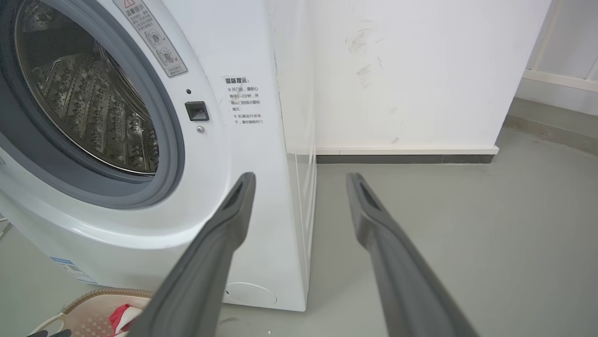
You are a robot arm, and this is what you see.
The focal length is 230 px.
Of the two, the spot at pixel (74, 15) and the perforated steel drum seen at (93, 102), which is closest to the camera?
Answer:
the spot at pixel (74, 15)
